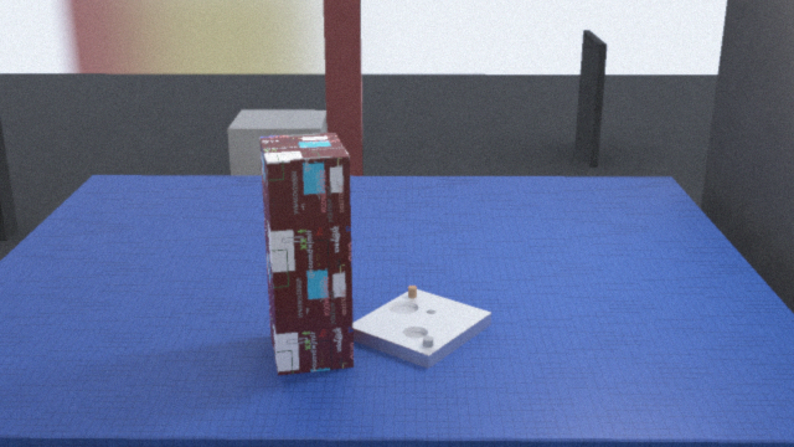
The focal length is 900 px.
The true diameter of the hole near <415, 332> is 2.8 cm.
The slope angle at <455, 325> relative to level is 0°.
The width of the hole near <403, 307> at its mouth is 3.5 cm.
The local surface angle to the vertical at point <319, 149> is 90°.
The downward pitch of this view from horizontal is 21°.
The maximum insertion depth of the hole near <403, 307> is 0.5 cm.
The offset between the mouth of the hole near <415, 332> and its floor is 0.6 cm.
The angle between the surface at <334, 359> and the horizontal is 90°.
